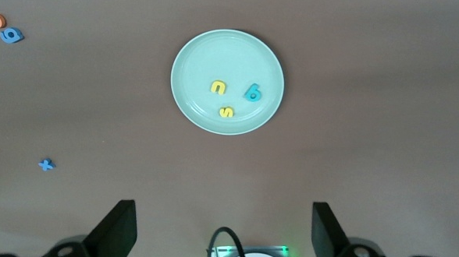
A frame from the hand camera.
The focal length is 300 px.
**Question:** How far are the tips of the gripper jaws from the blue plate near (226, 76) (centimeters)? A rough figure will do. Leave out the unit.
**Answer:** 40

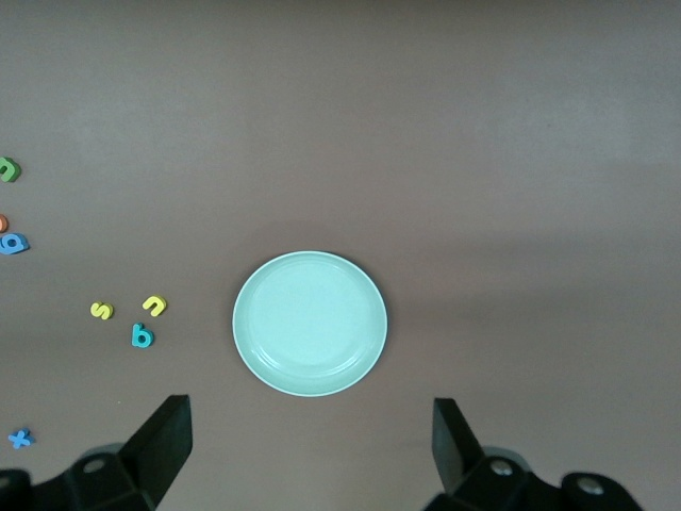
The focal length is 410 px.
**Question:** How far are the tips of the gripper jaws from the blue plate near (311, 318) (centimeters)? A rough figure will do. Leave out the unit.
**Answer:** 39

